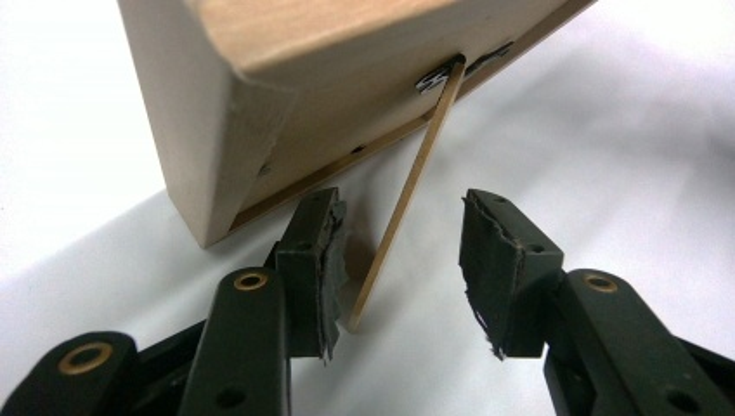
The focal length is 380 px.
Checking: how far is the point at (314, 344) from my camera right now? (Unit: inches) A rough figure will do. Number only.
3
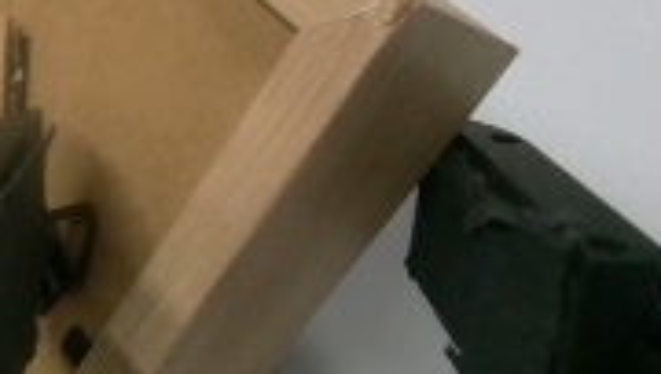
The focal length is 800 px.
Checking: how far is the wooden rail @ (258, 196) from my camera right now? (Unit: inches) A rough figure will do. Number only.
3
